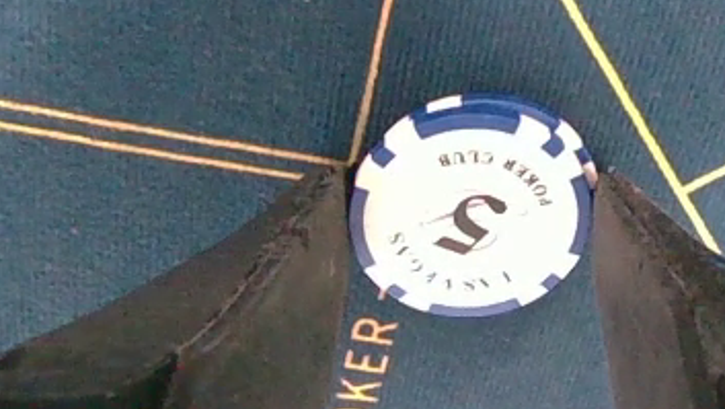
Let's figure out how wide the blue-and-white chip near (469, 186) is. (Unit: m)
0.039 meters
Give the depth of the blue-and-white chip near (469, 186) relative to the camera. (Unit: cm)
14.2 centimeters
